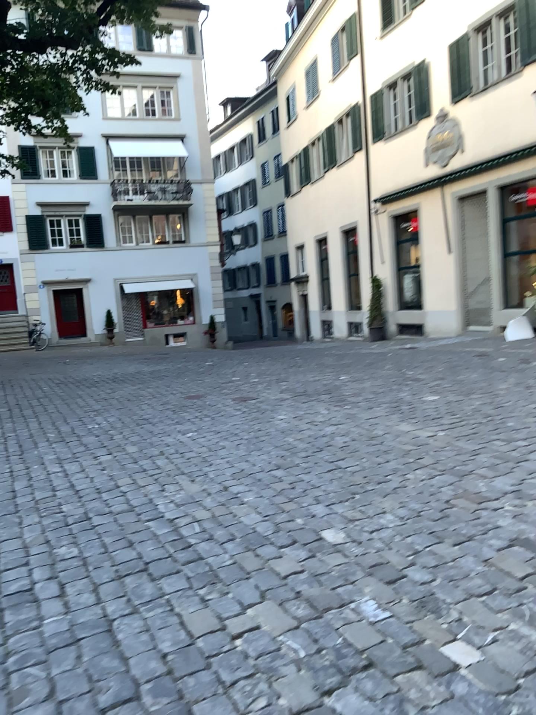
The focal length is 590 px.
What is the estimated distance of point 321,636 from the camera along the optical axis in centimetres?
219

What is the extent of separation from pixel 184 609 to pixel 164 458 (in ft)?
7.37

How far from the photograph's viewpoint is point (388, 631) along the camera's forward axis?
2.19 metres

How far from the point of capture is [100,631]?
2.32 metres

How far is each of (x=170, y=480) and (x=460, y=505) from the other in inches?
74.9

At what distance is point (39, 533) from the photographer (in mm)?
3305

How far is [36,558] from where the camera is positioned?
3002 mm

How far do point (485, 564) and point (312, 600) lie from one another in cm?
81

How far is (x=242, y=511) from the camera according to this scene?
3.46 m

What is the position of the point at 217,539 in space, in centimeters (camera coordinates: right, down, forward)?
(-25, 98, 309)

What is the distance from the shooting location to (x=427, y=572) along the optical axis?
2609 mm

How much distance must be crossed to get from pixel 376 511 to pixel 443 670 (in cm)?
139

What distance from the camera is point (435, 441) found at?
466 cm

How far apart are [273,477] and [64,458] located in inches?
70.5

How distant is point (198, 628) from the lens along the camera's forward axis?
229 cm

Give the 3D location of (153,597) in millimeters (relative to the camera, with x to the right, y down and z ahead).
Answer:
(-483, 1058, 2537)

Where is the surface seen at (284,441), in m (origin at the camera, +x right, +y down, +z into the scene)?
(0.15, 0.77, 4.97)
